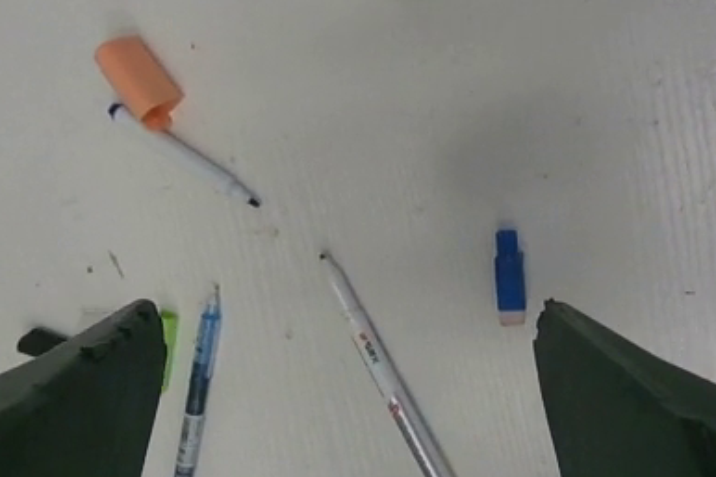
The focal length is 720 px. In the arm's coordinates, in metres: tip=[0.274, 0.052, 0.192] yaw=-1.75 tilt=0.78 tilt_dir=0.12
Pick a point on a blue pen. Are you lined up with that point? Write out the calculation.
Blue pen: pixel (212, 316)
Going straight down, the gripper lands at: (466, 214)
Error right in the picture: about -0.121 m
Error up in the picture: about -0.053 m
Picture right, in the arm's axes = (cos(yaw), sin(yaw)) = (cos(-1.75), sin(-1.75)) = (-0.178, -0.984)
Picture up, in the arm's axes = (-sin(yaw), cos(yaw)) = (0.984, -0.178)
Move = error right * picture right + error up * picture up = -0.121 * (-0.178, -0.984) + (-0.053) * (0.984, -0.178) = (-0.031, 0.128) m
Target = tip + move = (0.274, 0.052) + (-0.031, 0.128) = (0.243, 0.180) m
Length of the move = sqrt((-0.031)^2 + 0.128^2) = 0.132 m
Lined up (within 0.02 m)? 0.132 >= 0.02, so no
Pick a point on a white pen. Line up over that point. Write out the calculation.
White pen: pixel (421, 444)
Going straight down, the gripper lands at: (466, 214)
Error right in the picture: about -0.019 m
Error up in the picture: about -0.108 m
Picture right, in the arm's axes = (cos(yaw), sin(yaw)) = (cos(-1.75), sin(-1.75)) = (-0.178, -0.984)
Picture up, in the arm's axes = (-sin(yaw), cos(yaw)) = (0.984, -0.178)
Move = error right * picture right + error up * picture up = -0.019 * (-0.178, -0.984) + (-0.108) * (0.984, -0.178) = (-0.103, 0.038) m
Target = tip + move = (0.274, 0.052) + (-0.103, 0.038) = (0.171, 0.090) m
Length of the move = sqrt((-0.103)^2 + 0.038^2) = 0.110 m
Lined up before moving (within 0.02 m)? 0.110 >= 0.02, so no
